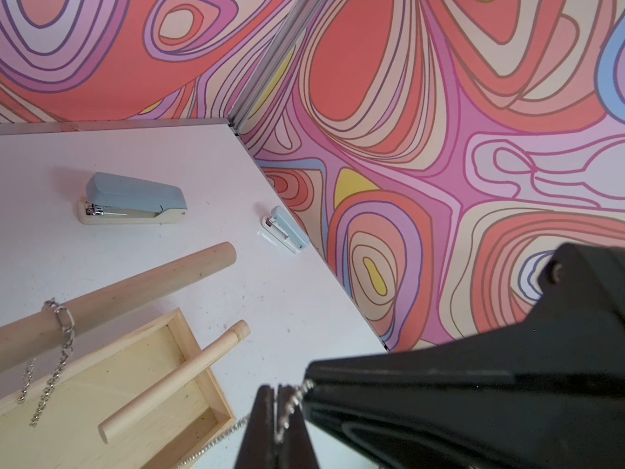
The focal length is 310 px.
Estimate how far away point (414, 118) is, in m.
0.603
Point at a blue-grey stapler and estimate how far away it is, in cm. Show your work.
Position in the image: (123, 200)
Opposite edges: (82, 198), (184, 198)
Apparent span = 184 − 82 = 102 px
Real span ≈ 14.0 cm
Distance = focal length × real span ÷ apparent span = 310 × 14.0 ÷ 102 = 42.5 cm
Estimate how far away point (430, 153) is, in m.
0.602
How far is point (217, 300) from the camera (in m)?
0.498
